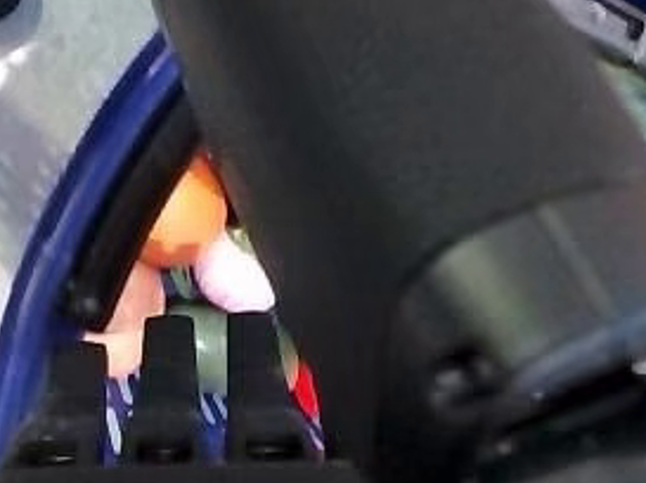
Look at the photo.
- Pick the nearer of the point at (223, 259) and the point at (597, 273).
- The point at (597, 273)
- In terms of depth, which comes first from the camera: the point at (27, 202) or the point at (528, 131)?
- The point at (528, 131)
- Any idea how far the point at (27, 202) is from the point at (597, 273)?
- 19.7 inches
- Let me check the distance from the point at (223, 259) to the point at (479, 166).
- 14.7 inches
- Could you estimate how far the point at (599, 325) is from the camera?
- 2.1 inches
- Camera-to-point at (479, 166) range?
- 2.3 inches
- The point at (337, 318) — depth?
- 2.5 inches
